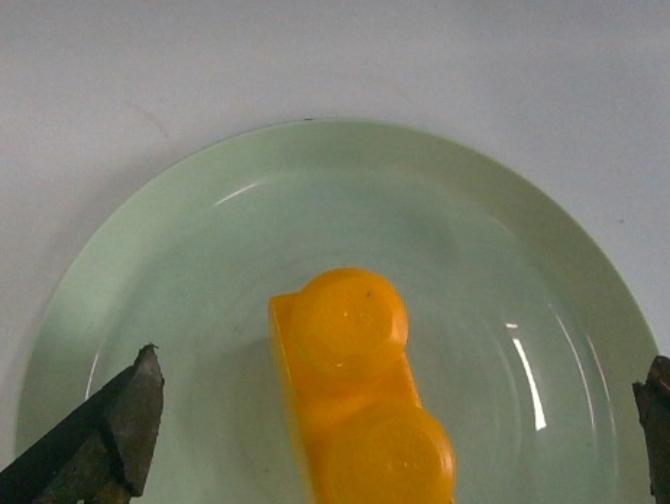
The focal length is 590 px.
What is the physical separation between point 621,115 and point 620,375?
4.75 inches

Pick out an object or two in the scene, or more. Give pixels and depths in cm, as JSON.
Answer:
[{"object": "orange-yellow block", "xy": [362, 410], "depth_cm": 12.8}, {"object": "pale green plate", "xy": [159, 257], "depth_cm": 18.4}]

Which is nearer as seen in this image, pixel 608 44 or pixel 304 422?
pixel 304 422

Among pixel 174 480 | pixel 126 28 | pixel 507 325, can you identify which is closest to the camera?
pixel 174 480

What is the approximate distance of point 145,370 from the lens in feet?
0.318

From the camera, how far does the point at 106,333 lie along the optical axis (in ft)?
0.568

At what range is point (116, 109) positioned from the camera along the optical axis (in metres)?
0.214

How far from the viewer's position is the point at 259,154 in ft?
0.643

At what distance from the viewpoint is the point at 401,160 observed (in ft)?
0.674

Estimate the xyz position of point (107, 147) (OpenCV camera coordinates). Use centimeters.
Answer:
(-7.9, -3.7, 20.7)

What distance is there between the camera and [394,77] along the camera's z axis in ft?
0.775

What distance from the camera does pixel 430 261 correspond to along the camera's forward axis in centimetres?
19.9

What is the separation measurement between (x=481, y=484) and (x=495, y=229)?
84mm

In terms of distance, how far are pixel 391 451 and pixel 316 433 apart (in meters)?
0.019

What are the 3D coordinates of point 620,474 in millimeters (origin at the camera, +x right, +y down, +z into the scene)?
(86, 67, 173)

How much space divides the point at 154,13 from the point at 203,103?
0.049 meters

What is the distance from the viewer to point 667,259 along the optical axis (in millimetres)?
219

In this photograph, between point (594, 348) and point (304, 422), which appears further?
point (594, 348)
